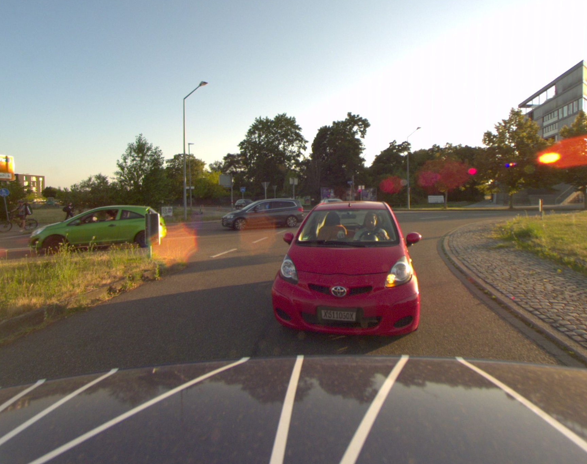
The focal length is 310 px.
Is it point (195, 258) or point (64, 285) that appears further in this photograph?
point (195, 258)

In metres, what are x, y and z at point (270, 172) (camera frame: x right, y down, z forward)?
(-5.23, -14.10, 71.51)

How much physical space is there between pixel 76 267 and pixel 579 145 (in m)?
56.4

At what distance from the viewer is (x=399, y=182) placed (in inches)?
2248

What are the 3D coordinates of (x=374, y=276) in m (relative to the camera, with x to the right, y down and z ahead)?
(0.87, 0.46, 3.33)

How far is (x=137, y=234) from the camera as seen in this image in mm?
10479

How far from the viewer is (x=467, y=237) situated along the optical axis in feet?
36.0

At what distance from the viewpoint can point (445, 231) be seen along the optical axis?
1370cm

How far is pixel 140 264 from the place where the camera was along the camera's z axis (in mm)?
7343

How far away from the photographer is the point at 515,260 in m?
7.10

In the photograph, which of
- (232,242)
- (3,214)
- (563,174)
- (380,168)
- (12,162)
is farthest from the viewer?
(380,168)

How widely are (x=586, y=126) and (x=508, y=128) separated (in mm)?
10504

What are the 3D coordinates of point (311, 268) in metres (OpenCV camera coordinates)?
(0.21, 0.41, 3.60)

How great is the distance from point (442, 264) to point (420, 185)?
70931 mm

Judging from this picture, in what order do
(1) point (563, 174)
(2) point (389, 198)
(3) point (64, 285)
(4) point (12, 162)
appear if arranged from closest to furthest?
(3) point (64, 285), (4) point (12, 162), (1) point (563, 174), (2) point (389, 198)

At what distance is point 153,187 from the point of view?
2909cm

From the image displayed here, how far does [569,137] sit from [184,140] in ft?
153

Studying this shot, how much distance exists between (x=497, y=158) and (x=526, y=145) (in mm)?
3959

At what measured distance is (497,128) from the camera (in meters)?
41.1

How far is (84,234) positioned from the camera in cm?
1002

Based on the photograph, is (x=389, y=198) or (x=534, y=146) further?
(x=389, y=198)

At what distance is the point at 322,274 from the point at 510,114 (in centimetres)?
4854

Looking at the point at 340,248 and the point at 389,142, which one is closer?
the point at 340,248
